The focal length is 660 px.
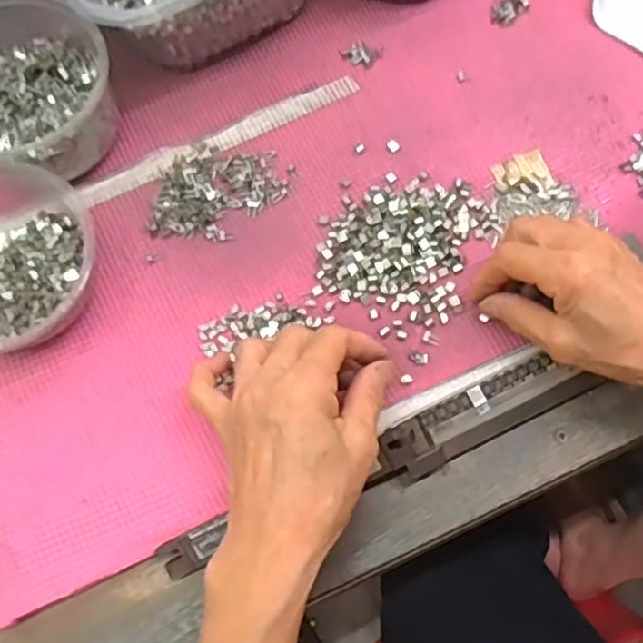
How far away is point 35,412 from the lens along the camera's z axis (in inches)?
16.23

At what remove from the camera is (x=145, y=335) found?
16.62 inches

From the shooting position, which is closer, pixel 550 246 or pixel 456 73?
pixel 550 246

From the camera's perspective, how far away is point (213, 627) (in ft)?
0.987

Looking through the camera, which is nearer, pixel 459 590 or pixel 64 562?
pixel 64 562

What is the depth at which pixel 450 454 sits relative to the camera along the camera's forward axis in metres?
0.362

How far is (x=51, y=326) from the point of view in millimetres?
404

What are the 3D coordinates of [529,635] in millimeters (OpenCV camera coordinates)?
(179, 270, 524)

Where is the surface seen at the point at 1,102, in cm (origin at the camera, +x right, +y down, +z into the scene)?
(-19.4, -13.5, 47.0)

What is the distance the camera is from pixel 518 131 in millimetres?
437

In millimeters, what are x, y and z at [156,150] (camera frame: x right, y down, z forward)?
(-103, -110, 471)

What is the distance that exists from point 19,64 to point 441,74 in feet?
0.883

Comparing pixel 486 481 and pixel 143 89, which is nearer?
pixel 486 481

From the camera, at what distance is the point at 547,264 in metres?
0.327

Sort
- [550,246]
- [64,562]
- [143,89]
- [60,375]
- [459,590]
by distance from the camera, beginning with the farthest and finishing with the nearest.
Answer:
1. [459,590]
2. [143,89]
3. [60,375]
4. [64,562]
5. [550,246]

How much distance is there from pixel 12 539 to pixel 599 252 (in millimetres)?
351

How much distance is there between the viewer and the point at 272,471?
0.308 meters

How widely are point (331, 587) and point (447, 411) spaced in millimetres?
117

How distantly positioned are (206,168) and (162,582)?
0.839 ft

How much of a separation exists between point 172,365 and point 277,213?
0.116 meters

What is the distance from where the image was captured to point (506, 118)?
441mm

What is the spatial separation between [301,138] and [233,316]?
131 millimetres

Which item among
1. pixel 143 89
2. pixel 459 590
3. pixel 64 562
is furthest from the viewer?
pixel 459 590
